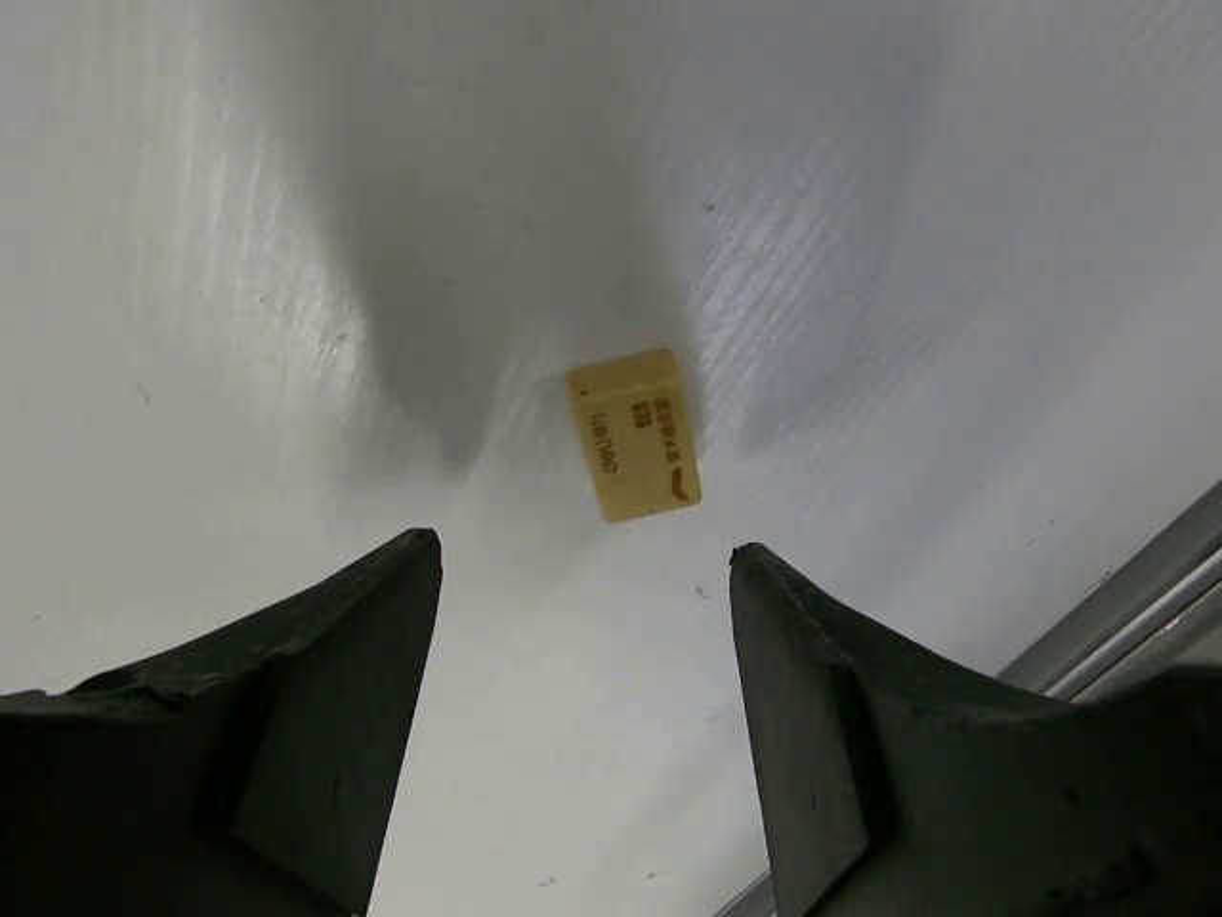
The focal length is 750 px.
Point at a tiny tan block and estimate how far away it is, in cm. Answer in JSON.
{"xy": [631, 402], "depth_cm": 14.5}
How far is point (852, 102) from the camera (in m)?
0.12
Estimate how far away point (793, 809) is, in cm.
9.1
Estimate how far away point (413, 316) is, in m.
0.14
